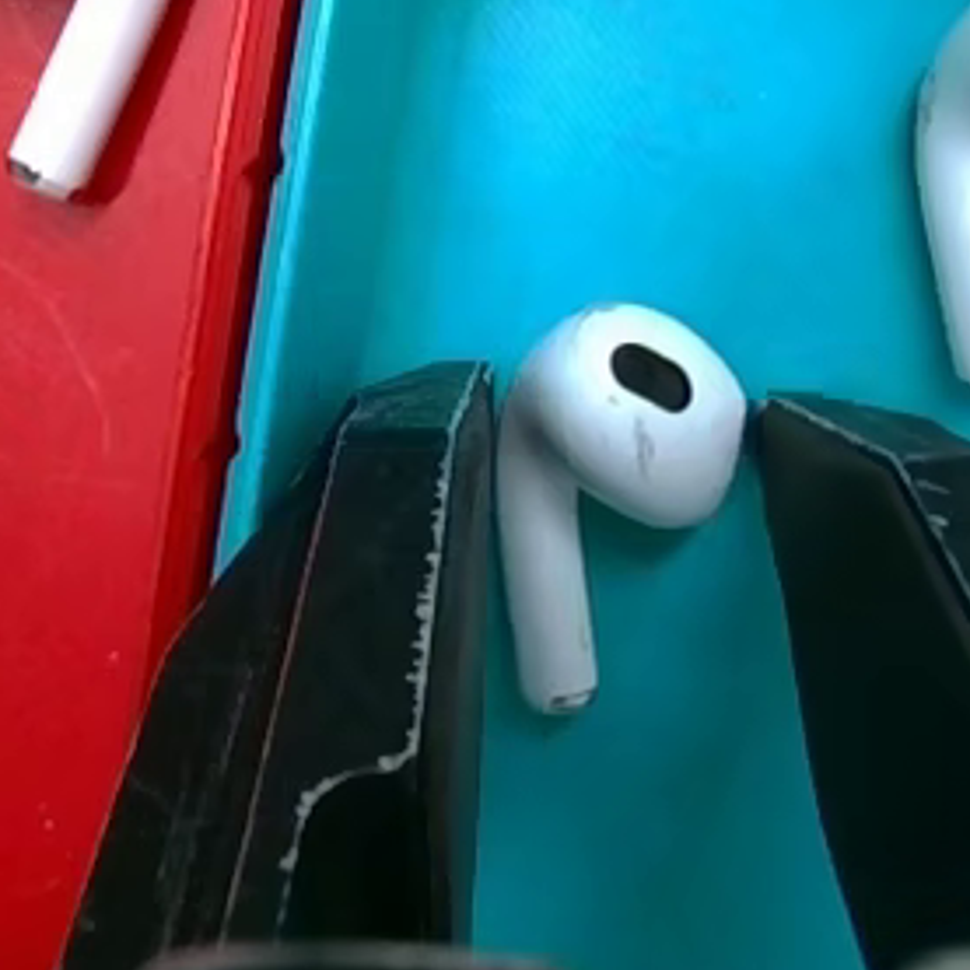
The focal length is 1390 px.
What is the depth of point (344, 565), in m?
0.069
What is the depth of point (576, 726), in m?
0.109
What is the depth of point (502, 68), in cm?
11.0
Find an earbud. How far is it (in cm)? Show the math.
Pixel: (597, 467)
Edges: (509, 602), (690, 331)
Apparent size = sqrt((690 - 509)**2 + (602 - 331)**2) = 326 px
Actual size ~ 2.5 cm
Depth = focal length * actual size / apparent size = 1390 * 2.5 / 326 = 10.7 cm
